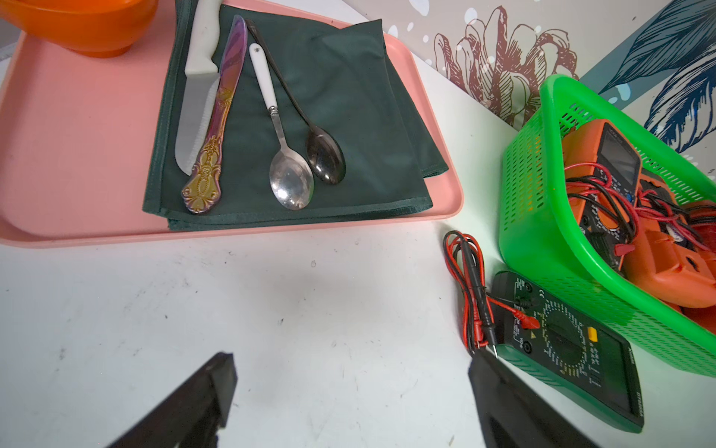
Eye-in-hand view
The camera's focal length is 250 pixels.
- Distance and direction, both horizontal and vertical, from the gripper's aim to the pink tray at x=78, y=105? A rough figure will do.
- left 21 cm and up 7 cm
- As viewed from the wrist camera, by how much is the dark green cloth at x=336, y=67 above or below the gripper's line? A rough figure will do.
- up 10 cm
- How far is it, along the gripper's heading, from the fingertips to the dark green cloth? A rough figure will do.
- 28 cm
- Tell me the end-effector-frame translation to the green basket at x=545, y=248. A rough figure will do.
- right 18 cm, down 4 cm and forward 13 cm
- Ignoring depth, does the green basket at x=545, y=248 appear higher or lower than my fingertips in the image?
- higher
